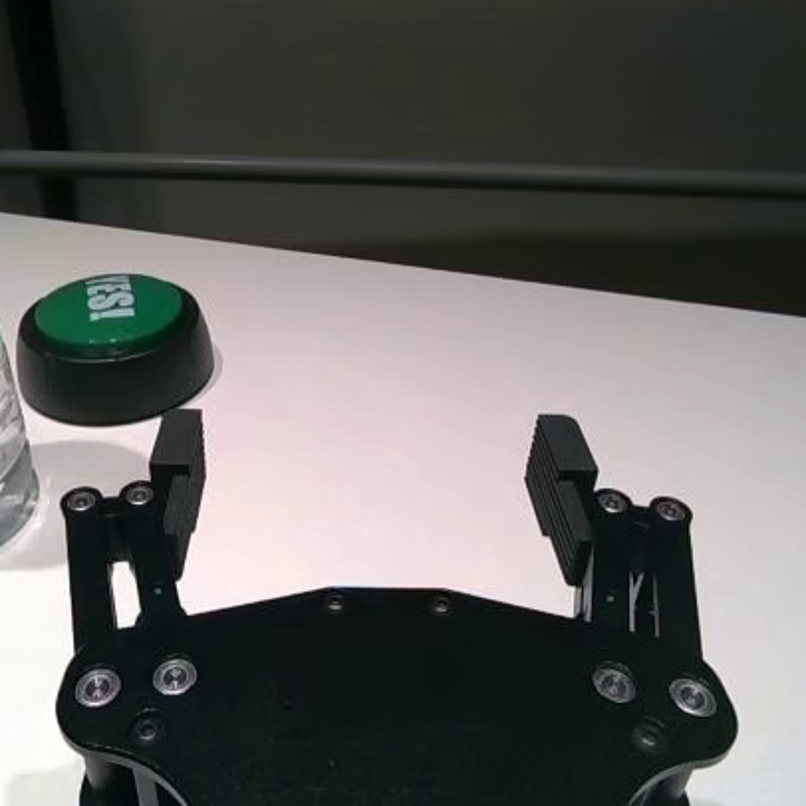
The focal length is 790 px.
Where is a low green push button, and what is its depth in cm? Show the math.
Location: (116, 348)
Opposite edges: (18, 349), (211, 349)
Apparent size = 211 − 18 = 193 px
True size ≈ 8.2 cm
Distance = focal length × true size / apparent size = 790 × 8.2 / 193 = 33.6 cm
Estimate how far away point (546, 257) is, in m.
0.976
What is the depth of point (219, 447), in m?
0.321
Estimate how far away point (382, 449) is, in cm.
32.0
